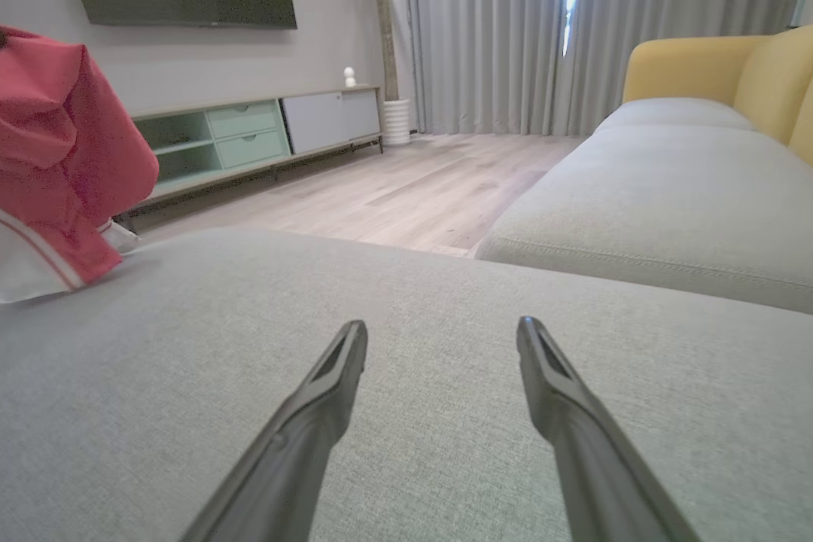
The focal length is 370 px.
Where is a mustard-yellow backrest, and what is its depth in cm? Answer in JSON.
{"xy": [785, 57], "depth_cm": 122.8}
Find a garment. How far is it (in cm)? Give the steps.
Pixel: (56, 162)
Edges: (56, 41), (56, 291)
Size in the image = 291 - 41 = 250 px
Actual size ≈ 23.3 cm
Depth = focal length * actual size / size in the image = 370 * 23.3 / 250 = 34.5 cm
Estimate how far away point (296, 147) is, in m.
2.273
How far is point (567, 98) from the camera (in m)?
3.114
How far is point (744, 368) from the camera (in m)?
0.222
